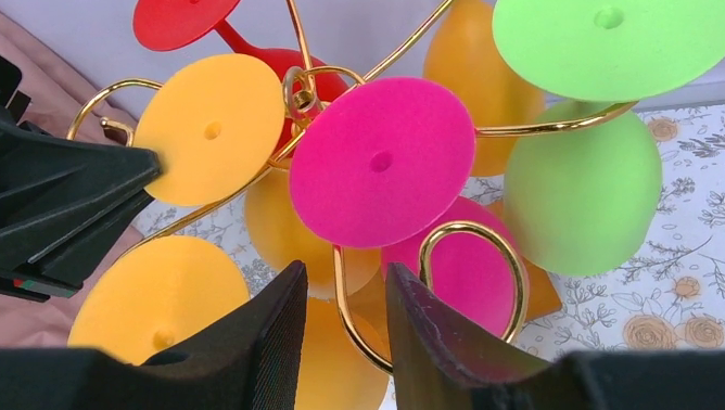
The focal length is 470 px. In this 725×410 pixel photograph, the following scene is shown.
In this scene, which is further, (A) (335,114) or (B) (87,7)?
(B) (87,7)

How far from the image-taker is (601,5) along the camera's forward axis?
0.162 meters

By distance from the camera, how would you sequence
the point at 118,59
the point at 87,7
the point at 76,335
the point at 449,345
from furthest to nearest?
1. the point at 118,59
2. the point at 87,7
3. the point at 76,335
4. the point at 449,345

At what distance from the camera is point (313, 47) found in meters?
0.508

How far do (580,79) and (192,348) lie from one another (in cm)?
14.0

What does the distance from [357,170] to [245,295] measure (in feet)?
0.203

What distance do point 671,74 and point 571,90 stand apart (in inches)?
1.09

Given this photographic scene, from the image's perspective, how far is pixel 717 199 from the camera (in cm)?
44.1

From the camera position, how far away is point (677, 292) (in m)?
0.418

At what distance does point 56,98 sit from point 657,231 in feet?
2.219

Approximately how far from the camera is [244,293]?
15.5 cm

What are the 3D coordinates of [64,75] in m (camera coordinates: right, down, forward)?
(-0.361, -0.157, 0.557)

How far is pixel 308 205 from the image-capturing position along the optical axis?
0.589 feet

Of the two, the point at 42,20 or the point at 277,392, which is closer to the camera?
the point at 277,392

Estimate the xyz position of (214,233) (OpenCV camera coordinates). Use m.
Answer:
(-0.197, 0.038, 0.614)

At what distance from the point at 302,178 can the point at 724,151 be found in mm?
461

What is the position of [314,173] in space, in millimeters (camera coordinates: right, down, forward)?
(-19, -12, 185)

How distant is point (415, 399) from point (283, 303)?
0.122 ft

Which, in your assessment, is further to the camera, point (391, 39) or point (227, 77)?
point (391, 39)

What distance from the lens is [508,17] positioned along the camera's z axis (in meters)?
0.173

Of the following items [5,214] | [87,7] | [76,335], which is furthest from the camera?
[87,7]

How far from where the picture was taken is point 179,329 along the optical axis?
157mm

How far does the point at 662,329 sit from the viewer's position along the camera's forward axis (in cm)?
40.9
